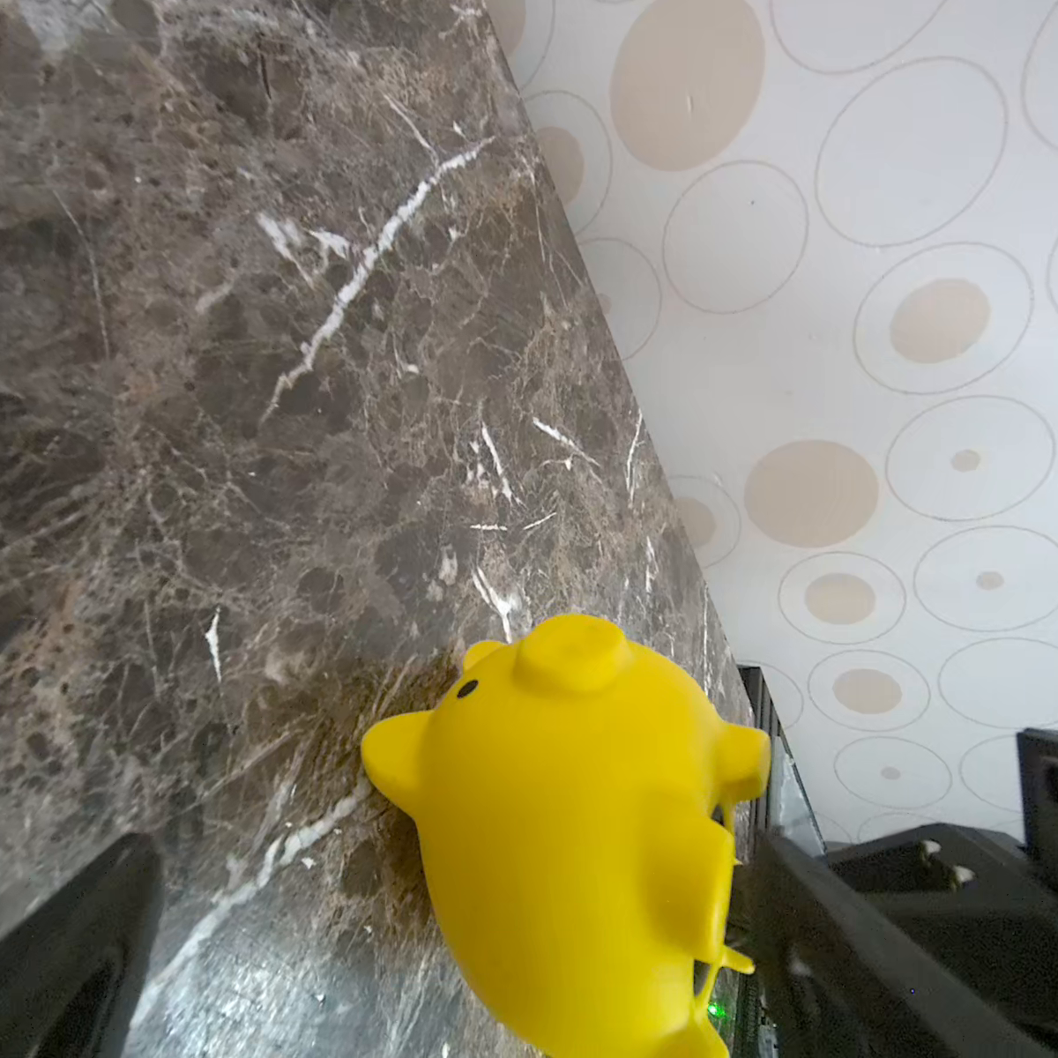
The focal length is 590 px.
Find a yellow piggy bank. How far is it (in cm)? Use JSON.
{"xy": [563, 777], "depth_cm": 15.1}
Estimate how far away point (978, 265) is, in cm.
41.6
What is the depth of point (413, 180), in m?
0.29
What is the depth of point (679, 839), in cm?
14.1
